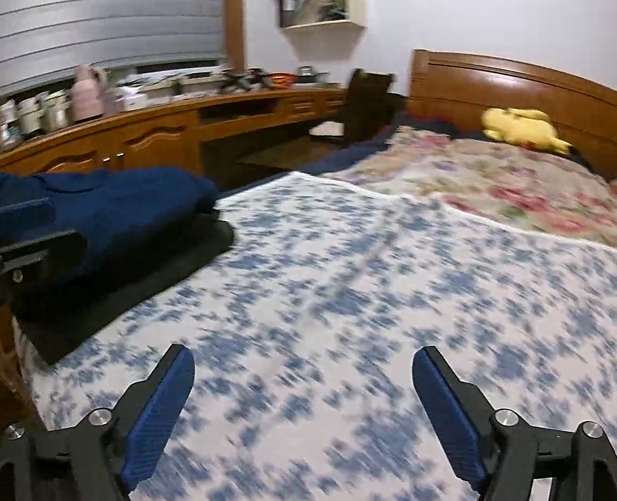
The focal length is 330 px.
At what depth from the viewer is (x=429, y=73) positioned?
1.46m

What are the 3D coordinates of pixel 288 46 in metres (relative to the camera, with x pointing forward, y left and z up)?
(1.882, 0.121, 1.324)

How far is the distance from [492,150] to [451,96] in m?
0.55

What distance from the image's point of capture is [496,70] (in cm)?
127.2

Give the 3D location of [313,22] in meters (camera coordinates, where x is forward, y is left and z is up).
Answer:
(1.682, -0.036, 1.373)

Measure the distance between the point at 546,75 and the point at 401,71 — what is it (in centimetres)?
80.2

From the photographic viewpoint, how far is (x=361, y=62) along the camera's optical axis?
1.72 metres

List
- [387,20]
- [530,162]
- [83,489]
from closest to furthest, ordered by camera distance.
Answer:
[83,489] < [530,162] < [387,20]

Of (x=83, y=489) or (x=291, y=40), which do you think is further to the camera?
(x=291, y=40)

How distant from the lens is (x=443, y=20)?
1.36 meters

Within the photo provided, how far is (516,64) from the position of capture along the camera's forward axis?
120.6cm

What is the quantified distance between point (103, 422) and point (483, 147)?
1294 millimetres

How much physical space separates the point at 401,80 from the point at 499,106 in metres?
0.57

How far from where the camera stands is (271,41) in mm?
1780

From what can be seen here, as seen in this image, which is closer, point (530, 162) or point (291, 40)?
point (530, 162)

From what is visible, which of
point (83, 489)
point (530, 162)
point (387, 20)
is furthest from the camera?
point (387, 20)

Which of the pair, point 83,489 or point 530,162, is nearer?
point 83,489

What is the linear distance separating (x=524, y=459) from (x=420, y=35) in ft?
6.37

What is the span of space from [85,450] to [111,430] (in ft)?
0.03

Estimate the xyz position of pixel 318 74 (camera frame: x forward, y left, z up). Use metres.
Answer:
(1.875, -0.068, 1.092)

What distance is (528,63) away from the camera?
1171 millimetres

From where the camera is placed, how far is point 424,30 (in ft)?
4.71

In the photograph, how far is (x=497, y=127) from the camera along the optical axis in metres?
1.21
